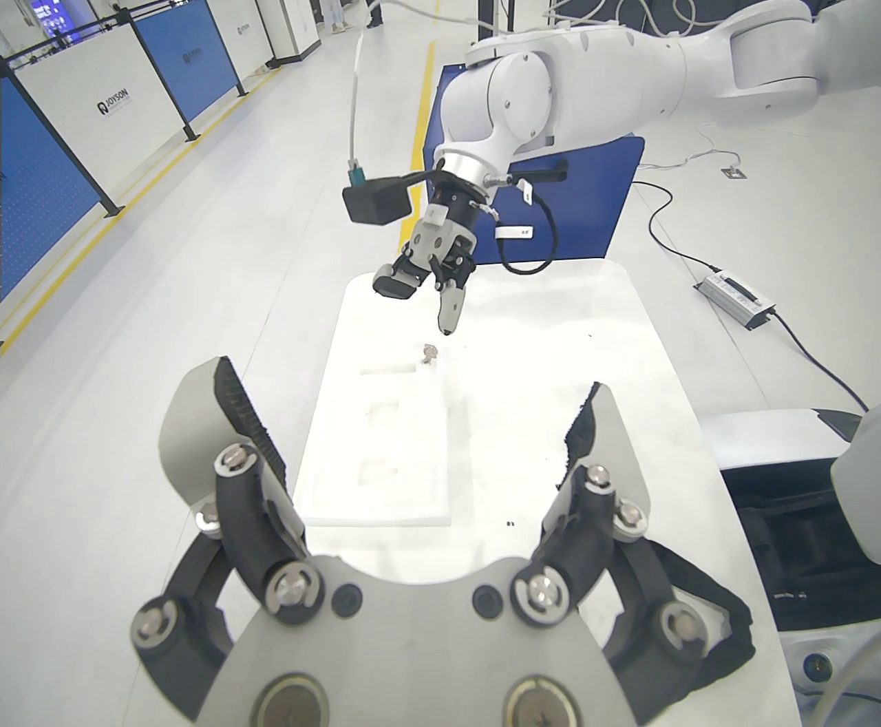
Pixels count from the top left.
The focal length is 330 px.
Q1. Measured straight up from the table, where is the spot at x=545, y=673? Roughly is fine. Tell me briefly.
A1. Its height is 16 inches.

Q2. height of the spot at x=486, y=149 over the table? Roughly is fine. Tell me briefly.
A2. Its height is 13 inches.

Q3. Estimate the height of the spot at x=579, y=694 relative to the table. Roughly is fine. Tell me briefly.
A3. It's 16 inches up.

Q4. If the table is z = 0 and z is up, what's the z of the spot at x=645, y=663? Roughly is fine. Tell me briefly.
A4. It's 15 inches up.

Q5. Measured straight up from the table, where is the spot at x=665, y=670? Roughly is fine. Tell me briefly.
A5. It's 15 inches up.

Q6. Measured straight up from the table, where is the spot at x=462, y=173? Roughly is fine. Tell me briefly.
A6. Its height is 13 inches.

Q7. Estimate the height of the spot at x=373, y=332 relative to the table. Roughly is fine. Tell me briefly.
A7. Its height is 0 inches.

